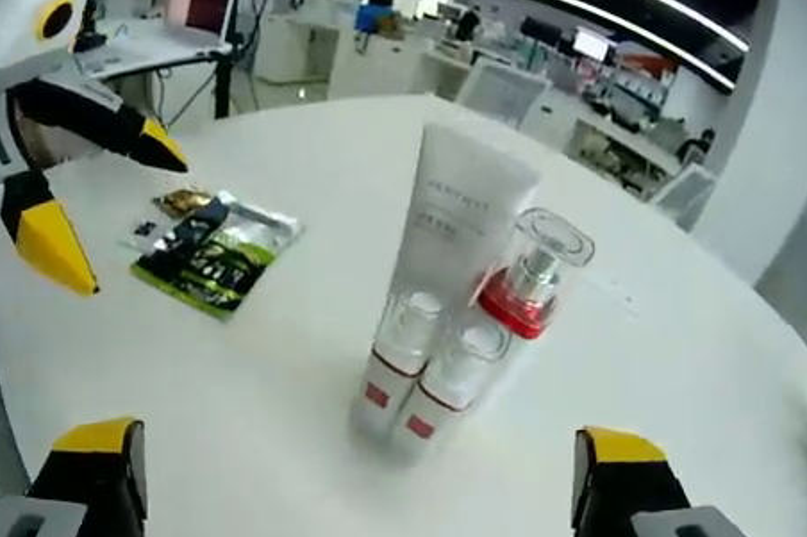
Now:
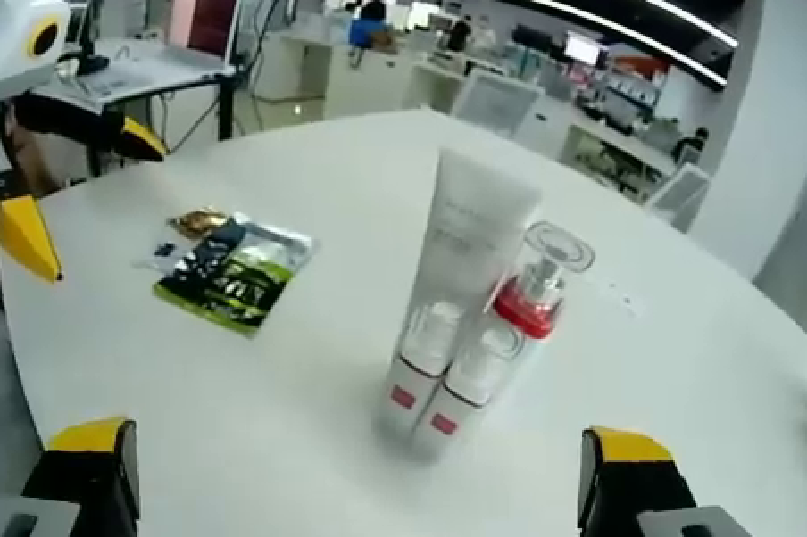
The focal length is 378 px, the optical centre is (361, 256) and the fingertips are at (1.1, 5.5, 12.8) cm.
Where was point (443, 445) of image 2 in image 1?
[420, 448]
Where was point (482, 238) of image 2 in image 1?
[470, 223]
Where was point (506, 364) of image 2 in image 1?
[489, 366]
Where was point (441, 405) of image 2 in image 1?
[417, 407]
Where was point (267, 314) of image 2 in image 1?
[243, 298]
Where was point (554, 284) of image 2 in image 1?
[548, 279]
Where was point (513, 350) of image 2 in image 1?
[497, 351]
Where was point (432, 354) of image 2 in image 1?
[409, 350]
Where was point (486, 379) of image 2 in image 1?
[466, 381]
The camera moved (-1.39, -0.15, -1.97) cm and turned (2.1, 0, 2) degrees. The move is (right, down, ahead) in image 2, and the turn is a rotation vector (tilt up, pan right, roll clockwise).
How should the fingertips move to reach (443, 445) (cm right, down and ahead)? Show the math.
Same point in image 1: (420, 448)
Lens distortion: too large to triangulate
Depth by eye ≈ 21.8 cm
Right of the camera ≈ 5.3 cm
Down from the camera ≈ 12.2 cm
From the fingertips = (right, down, depth) - fingertips = (5.3, 12.2, 21.8) - (1.1, 5.5, 12.8) = (4.2, 6.7, 9.0) cm
Would closing now pinch that exact spot? no
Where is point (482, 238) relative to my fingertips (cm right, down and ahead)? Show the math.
Same point in image 1: (470, 223)
Lens distortion: too large to triangulate
Depth by eye ≈ 19.3 cm
Right of the camera ≈ 6.4 cm
Down from the camera ≈ -1.0 cm
From the fingertips = (right, down, depth) - fingertips = (6.4, -1.0, 19.3) - (1.1, 5.5, 12.8) = (5.3, -6.5, 6.5) cm
Would closing now pinch that exact spot? no
